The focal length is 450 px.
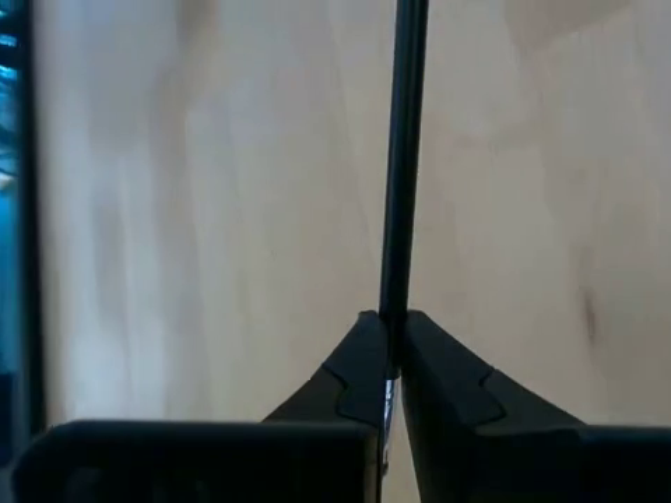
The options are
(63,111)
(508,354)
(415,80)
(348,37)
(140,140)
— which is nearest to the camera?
(415,80)

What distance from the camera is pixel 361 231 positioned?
9.92 inches

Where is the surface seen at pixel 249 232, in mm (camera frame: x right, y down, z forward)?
(-57, -12, 300)

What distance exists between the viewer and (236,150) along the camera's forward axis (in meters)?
0.31

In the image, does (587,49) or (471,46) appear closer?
(587,49)

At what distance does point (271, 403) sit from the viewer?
282mm

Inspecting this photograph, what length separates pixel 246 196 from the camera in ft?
1.00

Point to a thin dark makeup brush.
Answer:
(403,155)

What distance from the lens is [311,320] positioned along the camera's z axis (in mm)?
268

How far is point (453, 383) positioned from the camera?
6.9 cm

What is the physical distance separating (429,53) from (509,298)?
0.13m

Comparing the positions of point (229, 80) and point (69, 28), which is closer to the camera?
point (229, 80)

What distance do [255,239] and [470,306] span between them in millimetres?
147

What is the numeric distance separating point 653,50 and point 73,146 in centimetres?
47.0

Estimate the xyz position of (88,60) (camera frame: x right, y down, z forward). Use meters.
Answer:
(-0.241, -0.186, 0.441)

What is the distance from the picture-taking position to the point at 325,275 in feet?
0.87

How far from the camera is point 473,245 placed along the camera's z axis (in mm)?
216

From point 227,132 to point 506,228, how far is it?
0.20 meters
